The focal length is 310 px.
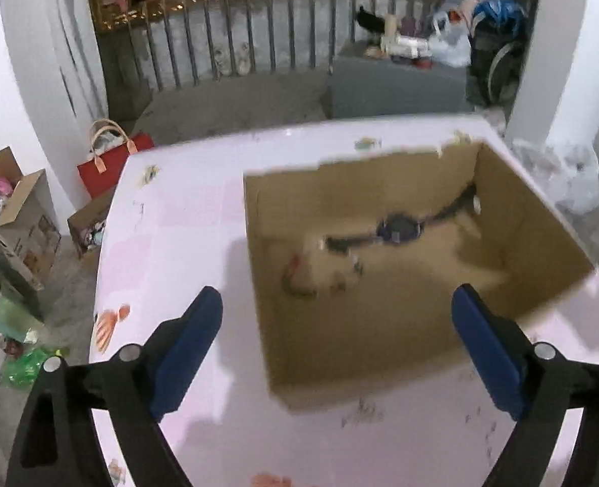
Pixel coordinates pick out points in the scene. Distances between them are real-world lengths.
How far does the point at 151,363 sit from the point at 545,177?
1.388 m

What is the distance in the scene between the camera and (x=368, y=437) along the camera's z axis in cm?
24.7

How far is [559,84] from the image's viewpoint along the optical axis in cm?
82.8

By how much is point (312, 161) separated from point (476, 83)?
155.6 centimetres

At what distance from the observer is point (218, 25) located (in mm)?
1737

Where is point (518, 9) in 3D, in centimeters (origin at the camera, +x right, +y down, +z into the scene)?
(111.9, -120.9, 95.7)

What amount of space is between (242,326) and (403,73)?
3.646 ft

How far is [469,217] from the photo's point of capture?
0.399 metres

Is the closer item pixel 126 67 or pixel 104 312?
pixel 104 312

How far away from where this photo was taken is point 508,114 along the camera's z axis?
1.307 m

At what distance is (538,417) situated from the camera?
45 mm

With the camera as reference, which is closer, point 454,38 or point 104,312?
point 104,312

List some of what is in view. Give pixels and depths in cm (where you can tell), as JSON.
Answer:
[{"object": "cardboard box", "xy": [533, 208], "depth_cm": 27.1}, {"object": "bead bracelet", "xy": [301, 279]}]

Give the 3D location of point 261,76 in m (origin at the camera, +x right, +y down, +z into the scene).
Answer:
(-0.306, -1.180, 1.987)

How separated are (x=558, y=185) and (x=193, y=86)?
7.773ft

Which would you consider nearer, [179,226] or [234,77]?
[179,226]

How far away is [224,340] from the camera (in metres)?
0.324

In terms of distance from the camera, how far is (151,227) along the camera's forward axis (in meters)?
0.439
